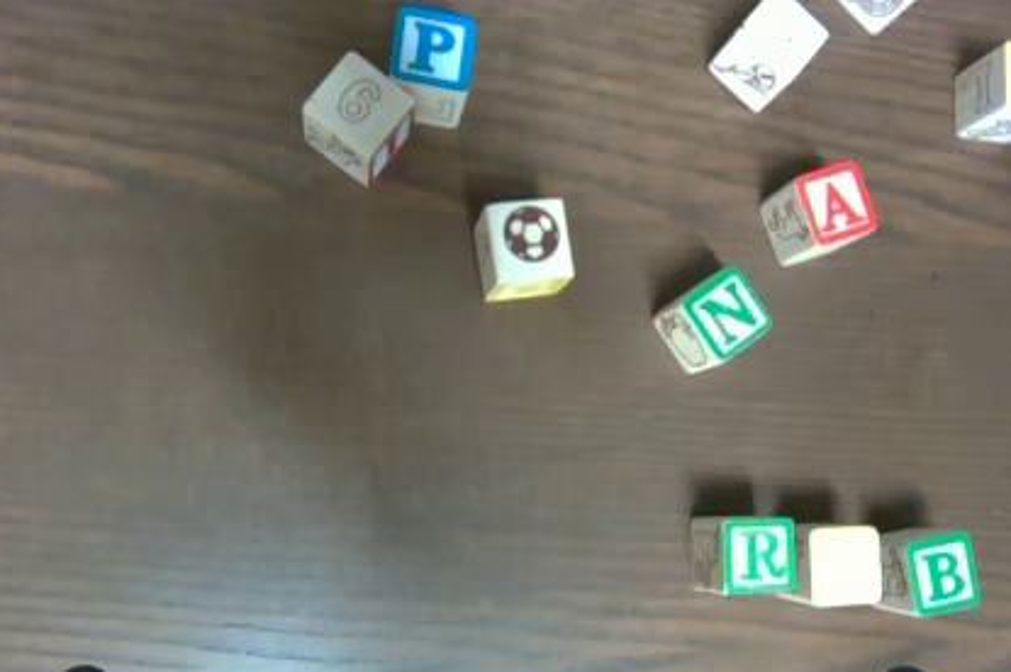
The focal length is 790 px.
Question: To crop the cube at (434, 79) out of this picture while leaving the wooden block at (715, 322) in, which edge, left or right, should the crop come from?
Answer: left

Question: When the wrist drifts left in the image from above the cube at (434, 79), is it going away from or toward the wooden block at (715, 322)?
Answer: away from

